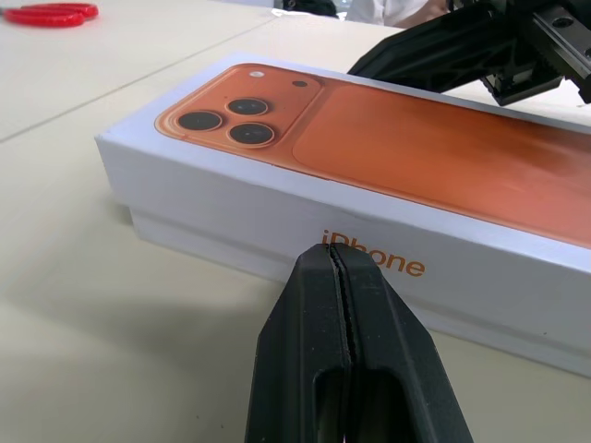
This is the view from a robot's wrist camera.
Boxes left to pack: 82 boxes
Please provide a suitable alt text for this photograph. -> A white iPhone box lies on a pale table between black robotic grippers.
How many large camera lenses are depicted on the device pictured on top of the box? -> Three large camera lenses are depicted.
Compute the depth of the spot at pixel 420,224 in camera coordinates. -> Roughly 8.9cm.
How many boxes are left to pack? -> 82 boxes
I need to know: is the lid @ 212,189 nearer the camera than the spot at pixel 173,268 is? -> yep
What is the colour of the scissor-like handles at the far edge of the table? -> The handles are red.
